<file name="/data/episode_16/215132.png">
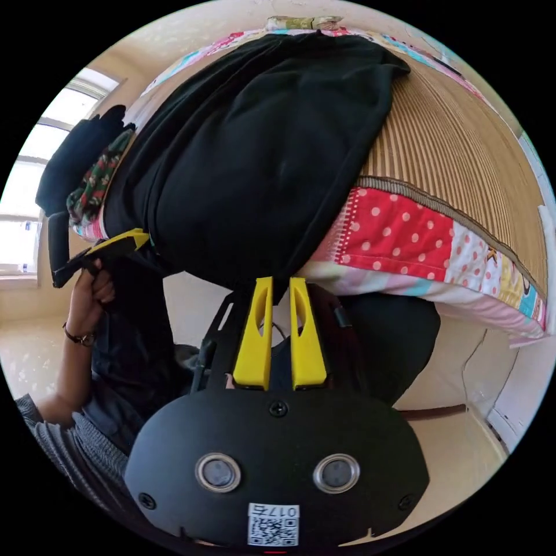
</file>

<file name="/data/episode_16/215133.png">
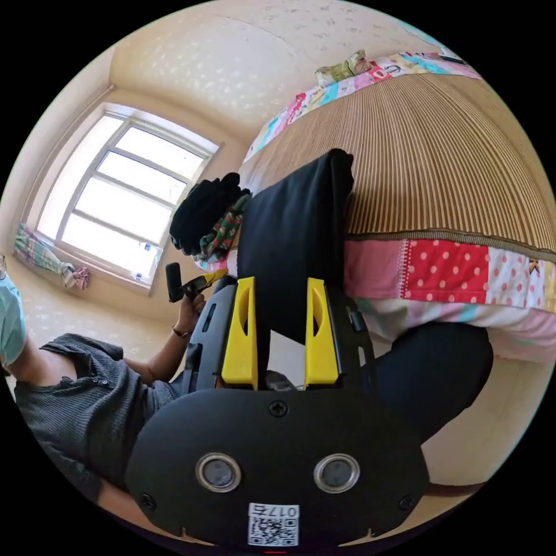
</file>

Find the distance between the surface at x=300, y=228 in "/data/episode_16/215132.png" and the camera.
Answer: 12.7 cm
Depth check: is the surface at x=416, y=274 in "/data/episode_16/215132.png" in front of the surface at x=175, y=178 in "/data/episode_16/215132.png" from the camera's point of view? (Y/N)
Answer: Y
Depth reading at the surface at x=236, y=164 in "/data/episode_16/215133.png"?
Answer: 143.9 cm
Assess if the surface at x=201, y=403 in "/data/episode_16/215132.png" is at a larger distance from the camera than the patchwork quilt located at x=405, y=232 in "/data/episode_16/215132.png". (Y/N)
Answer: N
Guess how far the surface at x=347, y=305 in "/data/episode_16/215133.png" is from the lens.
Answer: 9.1 cm
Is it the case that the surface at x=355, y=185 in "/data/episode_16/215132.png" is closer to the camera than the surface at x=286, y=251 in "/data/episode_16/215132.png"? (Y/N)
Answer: Y
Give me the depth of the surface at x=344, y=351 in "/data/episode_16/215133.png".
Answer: 6.7 cm
